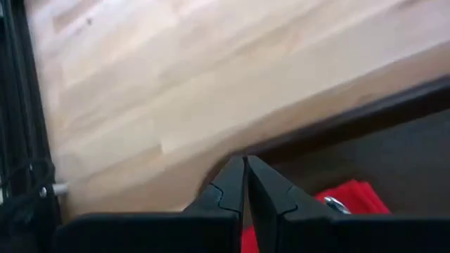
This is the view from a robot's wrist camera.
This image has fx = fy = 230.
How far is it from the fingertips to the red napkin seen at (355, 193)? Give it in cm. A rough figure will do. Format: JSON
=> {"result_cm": 10}
